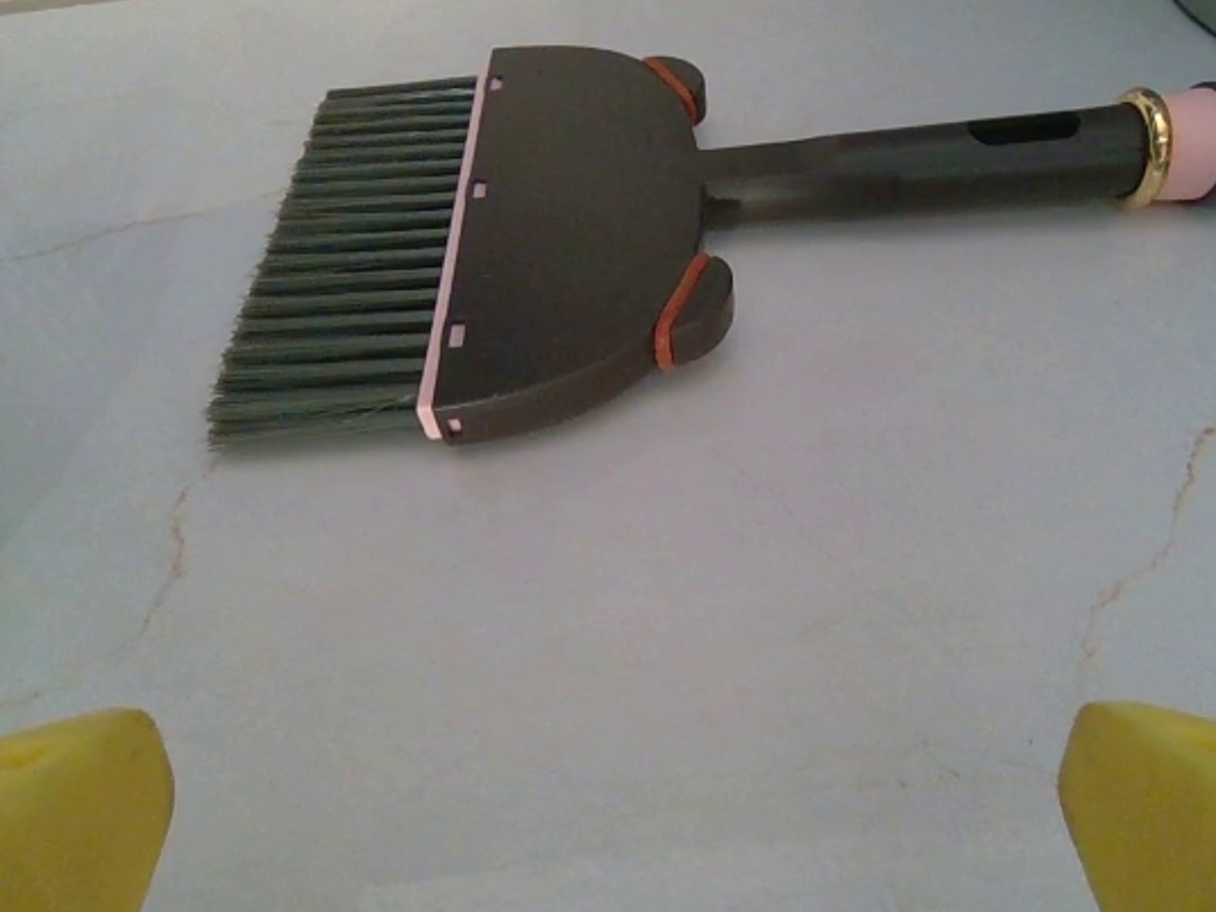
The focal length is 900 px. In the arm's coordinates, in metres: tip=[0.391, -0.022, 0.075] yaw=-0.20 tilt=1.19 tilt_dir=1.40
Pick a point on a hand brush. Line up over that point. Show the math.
Hand brush: pixel (529, 241)
Going straight down, the gripper lands at: (642, 909)
Gap right in the image ≈ -0.022 m
Gap up in the image ≈ 0.143 m
Image right, in the arm's axes = (cos(yaw), sin(yaw)) = (cos(-0.20), sin(-0.20)) = (0.980, -0.199)
Image up, in the arm's axes = (-sin(yaw), cos(yaw)) = (0.199, 0.980)
Move = gap right · image right + gap up · image up = -0.022 · (0.980, -0.199) + 0.143 · (0.199, 0.980) = (0.007, 0.145) m
Target = tip + move = (0.391, -0.022) + (0.007, 0.145) = (0.398, 0.123) m
Length of the move = √(0.007² + 0.145²) = 0.145 m
Lined up before the move (within 0.02 m)? 0.145 ≥ 0.02, so no
